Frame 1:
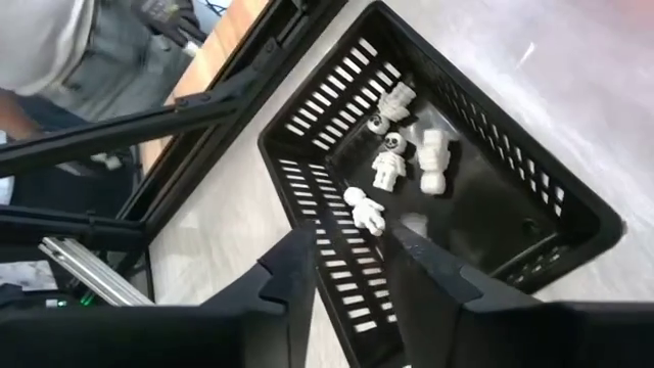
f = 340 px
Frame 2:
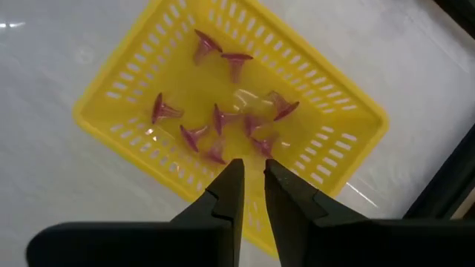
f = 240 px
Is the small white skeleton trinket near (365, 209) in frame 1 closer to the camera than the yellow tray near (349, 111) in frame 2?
no
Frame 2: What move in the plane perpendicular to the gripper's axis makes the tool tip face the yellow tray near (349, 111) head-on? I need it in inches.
right 2.6 inches, up 0.4 inches
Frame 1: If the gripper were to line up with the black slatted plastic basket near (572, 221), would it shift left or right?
right
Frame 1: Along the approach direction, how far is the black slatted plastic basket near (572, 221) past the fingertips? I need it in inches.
approximately 0.5 inches
